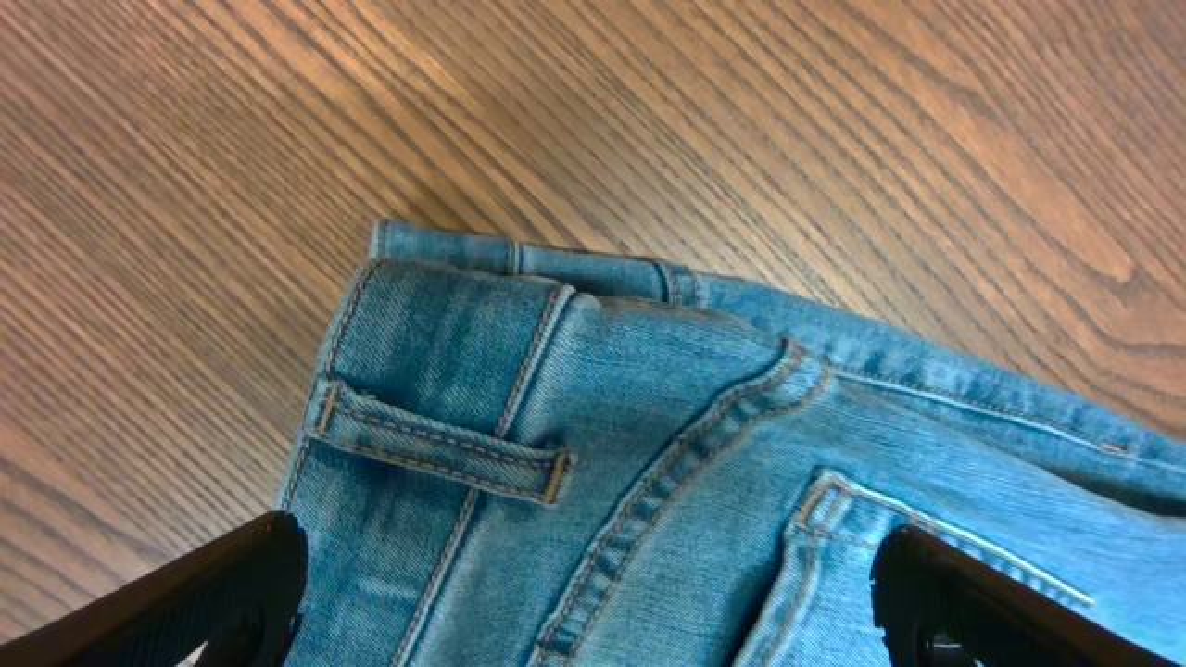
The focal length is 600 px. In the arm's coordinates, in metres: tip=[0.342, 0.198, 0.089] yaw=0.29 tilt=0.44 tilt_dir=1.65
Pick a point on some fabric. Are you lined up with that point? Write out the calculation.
Fabric: at (623, 445)
Spot straight below the gripper: (563, 442)
Error right in the image ≈ 0.018 m
Error up in the image ≈ -0.001 m
Image right, in the arm's axes = (cos(yaw), sin(yaw)) = (cos(0.29), sin(0.29)) = (0.958, 0.286)
Image up, in the arm's axes = (-sin(yaw), cos(yaw)) = (-0.286, 0.958)
Move = error right · image right + error up · image up = 0.018 · (0.958, 0.286) + (-0.001) · (-0.286, 0.958) = (0.018, 0.004) m
Target = tip + move = (0.342, 0.198) + (0.018, 0.004) = (0.360, 0.202) m
Length of the move = √(0.018² + 0.004²) = 0.018 m
Lined up (within 0.02 m)? 0.018 < 0.02, so yes
